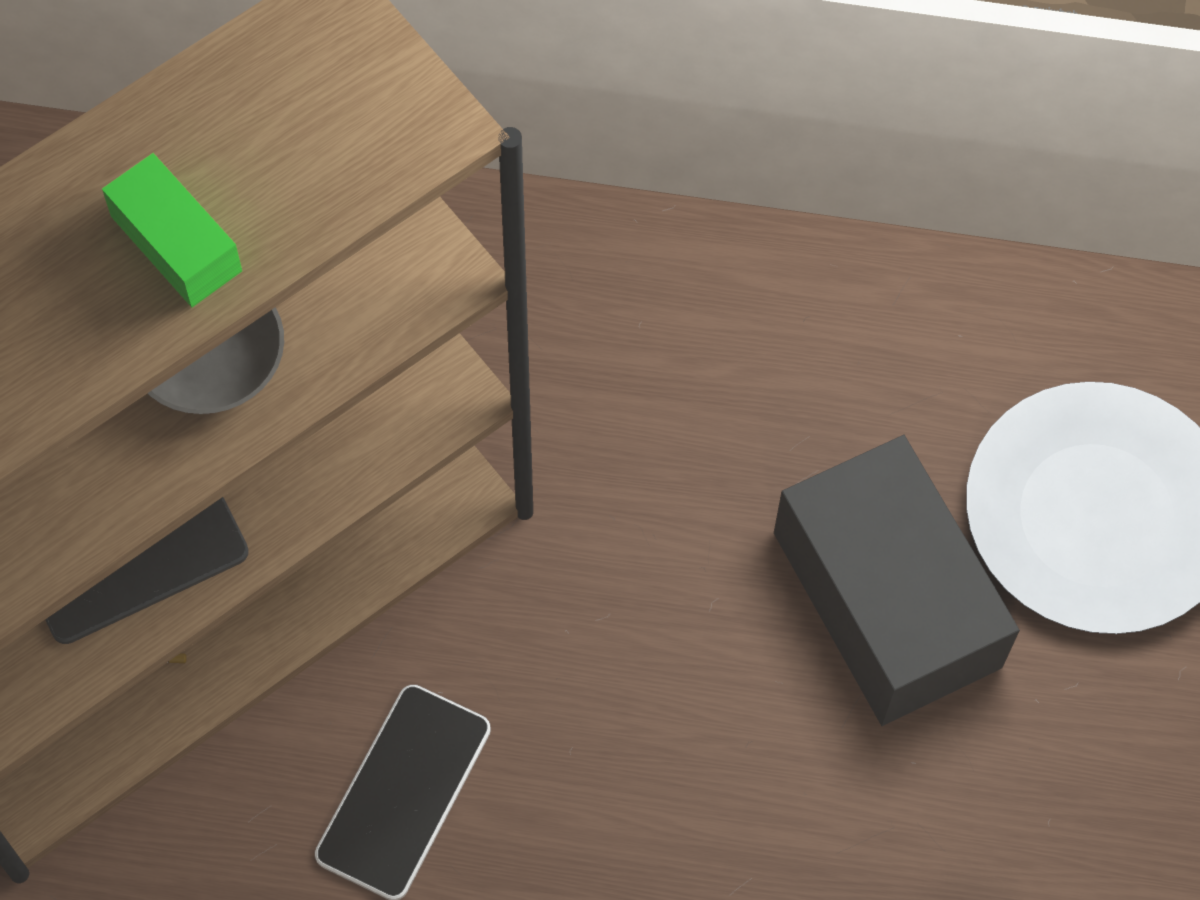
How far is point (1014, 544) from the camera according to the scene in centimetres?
215.5

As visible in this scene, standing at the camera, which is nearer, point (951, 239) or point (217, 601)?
point (217, 601)

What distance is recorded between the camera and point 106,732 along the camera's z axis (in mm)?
2078

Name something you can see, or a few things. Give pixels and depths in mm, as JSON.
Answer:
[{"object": "box", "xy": [894, 579], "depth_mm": 2053}, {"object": "phone", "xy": [402, 792], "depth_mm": 2067}]

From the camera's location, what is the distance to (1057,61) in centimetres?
227.9

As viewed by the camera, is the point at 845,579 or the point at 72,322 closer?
the point at 72,322

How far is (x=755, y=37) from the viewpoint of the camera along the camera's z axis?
2.316 m

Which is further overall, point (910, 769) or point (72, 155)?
point (910, 769)

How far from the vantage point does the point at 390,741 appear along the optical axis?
82.03 inches

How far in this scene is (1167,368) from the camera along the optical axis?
2.228 m

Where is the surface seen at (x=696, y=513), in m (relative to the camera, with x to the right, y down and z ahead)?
(0.078, 0.052, 2.172)

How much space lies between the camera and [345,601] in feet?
6.965

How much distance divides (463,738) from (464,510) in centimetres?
19.0

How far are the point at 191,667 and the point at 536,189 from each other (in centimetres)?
51.2

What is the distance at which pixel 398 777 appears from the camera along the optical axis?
2072 millimetres

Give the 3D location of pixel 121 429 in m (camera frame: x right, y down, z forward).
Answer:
(-0.314, -0.013, 1.752)

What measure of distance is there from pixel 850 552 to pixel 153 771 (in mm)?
565

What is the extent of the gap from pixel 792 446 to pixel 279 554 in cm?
47.9
